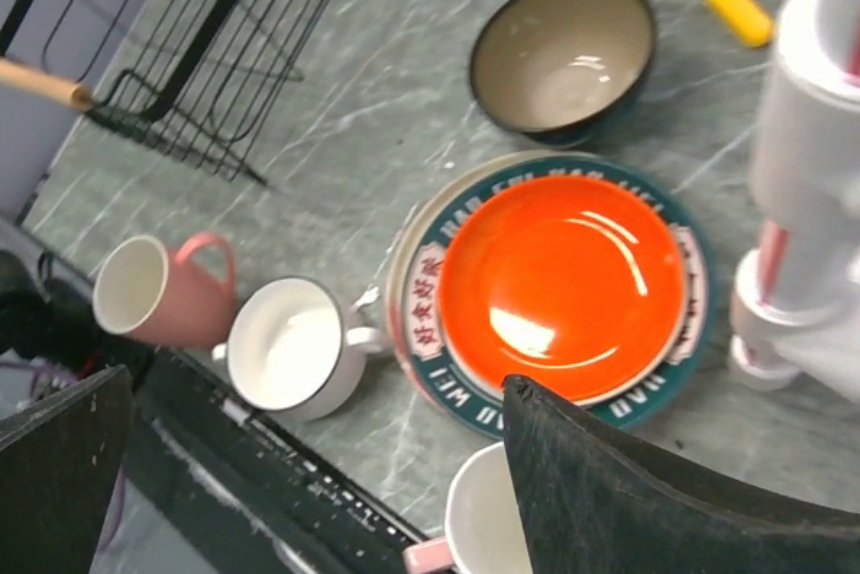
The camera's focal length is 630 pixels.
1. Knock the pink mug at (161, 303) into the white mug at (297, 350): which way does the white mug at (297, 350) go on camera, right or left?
right
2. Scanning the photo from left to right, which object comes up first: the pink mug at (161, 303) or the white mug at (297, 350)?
the pink mug
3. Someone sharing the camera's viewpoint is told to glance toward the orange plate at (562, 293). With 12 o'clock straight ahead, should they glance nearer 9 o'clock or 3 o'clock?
3 o'clock
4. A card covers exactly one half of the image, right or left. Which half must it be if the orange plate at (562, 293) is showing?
left
